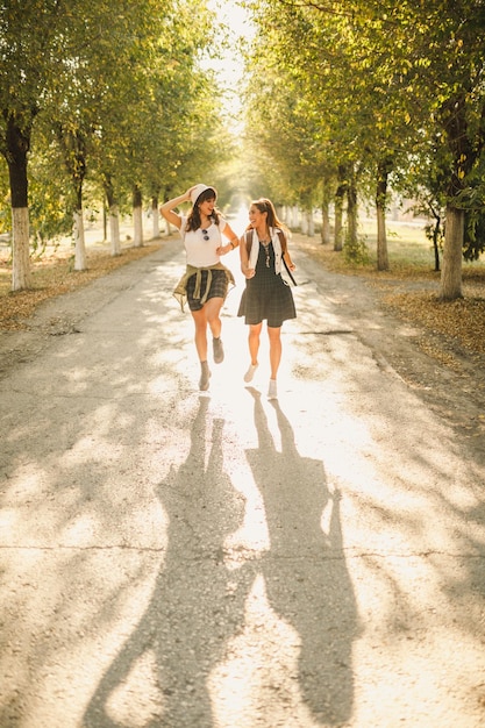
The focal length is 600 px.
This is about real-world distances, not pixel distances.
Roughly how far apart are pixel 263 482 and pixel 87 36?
9.35 meters

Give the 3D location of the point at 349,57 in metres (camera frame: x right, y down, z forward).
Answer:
(1.83, -5.25, 10.20)

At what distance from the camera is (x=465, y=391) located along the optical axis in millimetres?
6742

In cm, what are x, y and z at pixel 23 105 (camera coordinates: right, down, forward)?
(-384, -454, 1045)

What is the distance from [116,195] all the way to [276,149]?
22.1 ft

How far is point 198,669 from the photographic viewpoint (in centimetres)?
264

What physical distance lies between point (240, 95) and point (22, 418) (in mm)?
21202

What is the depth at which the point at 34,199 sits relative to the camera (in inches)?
601

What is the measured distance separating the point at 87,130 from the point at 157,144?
13.4ft

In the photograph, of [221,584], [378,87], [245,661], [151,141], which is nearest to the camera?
[245,661]

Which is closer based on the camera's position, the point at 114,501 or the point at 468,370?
the point at 114,501

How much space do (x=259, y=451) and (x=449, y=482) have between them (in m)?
1.51

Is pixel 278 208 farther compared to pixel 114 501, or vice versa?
pixel 278 208

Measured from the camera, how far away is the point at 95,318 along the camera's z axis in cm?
1105

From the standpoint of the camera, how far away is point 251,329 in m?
6.54

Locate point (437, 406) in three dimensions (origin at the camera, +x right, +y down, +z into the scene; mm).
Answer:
(2036, 442, 6203)

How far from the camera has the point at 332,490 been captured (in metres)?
4.32

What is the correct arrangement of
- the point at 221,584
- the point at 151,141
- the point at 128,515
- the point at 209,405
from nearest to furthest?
the point at 221,584
the point at 128,515
the point at 209,405
the point at 151,141

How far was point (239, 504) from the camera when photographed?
13.4 ft

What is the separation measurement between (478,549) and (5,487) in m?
3.25

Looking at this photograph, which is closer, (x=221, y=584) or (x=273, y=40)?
(x=221, y=584)

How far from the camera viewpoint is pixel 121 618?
9.69ft

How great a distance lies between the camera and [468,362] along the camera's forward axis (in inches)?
316
